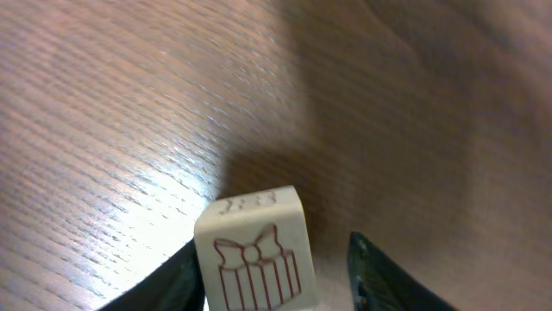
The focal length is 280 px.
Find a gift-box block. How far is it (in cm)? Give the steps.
Pixel: (252, 238)
Opposite edges: (200, 264), (308, 245)
Size in the image = sqrt((308 - 200)**2 + (264 - 245)**2) = 110 px
Physical size ~ 3.0 cm
Distance = focal length * physical size / size in the image = 280 * 3.0 / 110 = 7.6 cm
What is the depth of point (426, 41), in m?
0.102
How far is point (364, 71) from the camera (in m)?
0.102
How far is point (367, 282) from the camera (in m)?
0.075
